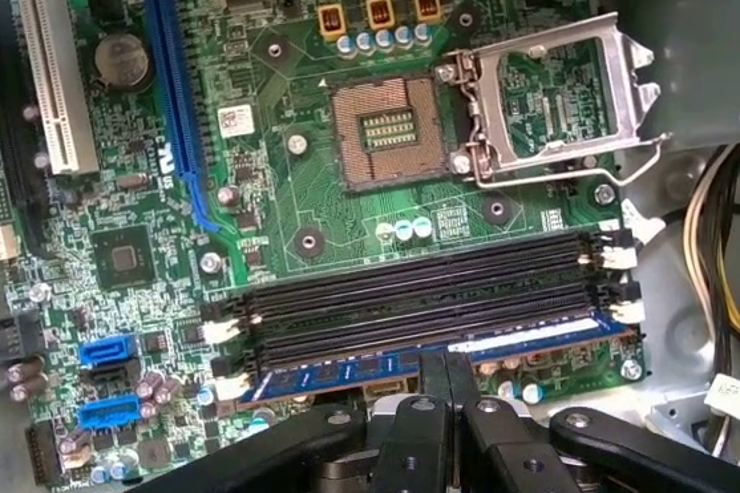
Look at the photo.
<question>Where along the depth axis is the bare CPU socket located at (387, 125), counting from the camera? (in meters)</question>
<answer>About 0.205 meters from the camera.</answer>
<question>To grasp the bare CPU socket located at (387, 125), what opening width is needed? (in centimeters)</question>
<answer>I'd say 3.9 centimeters.</answer>
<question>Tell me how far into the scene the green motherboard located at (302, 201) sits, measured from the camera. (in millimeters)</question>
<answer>The green motherboard located at (302, 201) sits about 206 millimeters away.</answer>
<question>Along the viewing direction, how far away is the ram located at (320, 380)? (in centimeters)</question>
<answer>About 18.1 centimeters.</answer>
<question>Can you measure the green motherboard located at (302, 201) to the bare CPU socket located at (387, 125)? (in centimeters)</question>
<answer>It's about 4.4 centimeters.</answer>
